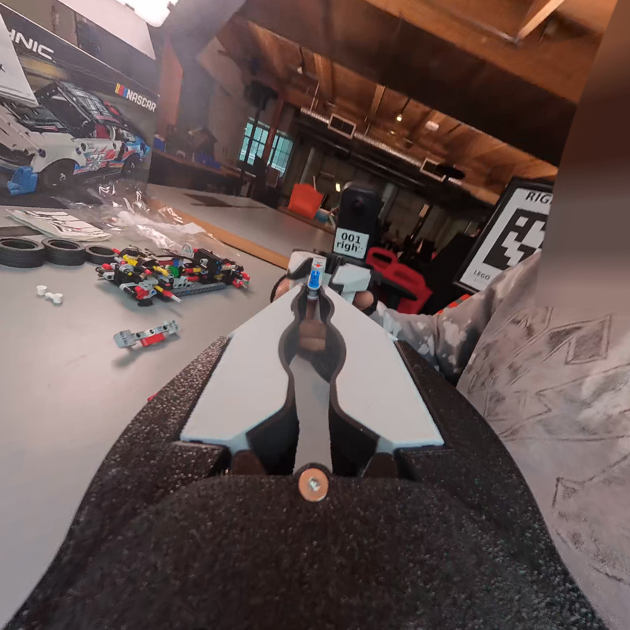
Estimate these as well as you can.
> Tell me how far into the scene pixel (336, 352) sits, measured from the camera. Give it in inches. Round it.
4 inches
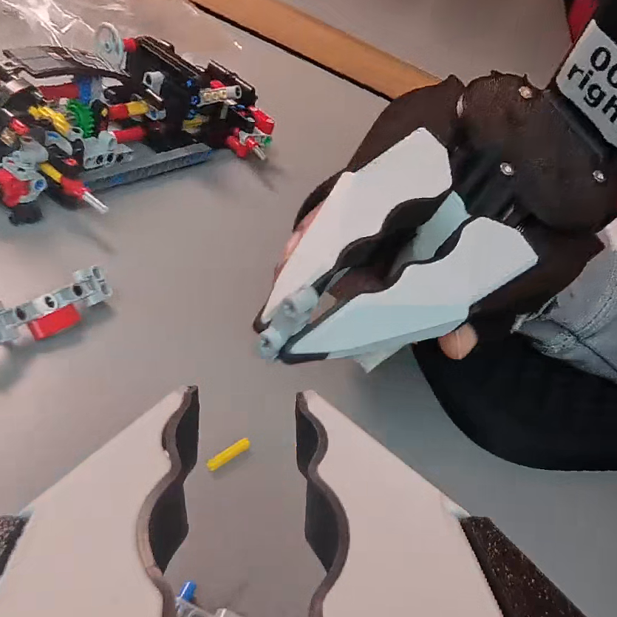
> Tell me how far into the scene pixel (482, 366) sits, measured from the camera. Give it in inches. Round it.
13 inches
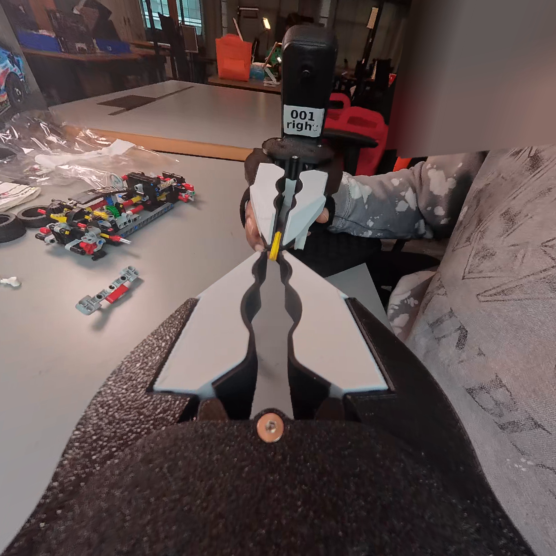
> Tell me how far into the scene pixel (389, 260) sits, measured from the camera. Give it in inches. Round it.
18 inches
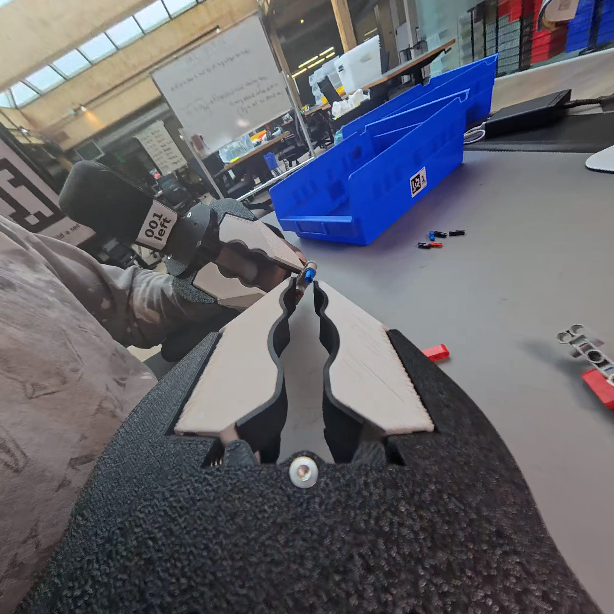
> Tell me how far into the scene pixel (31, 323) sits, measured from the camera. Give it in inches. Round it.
8 inches
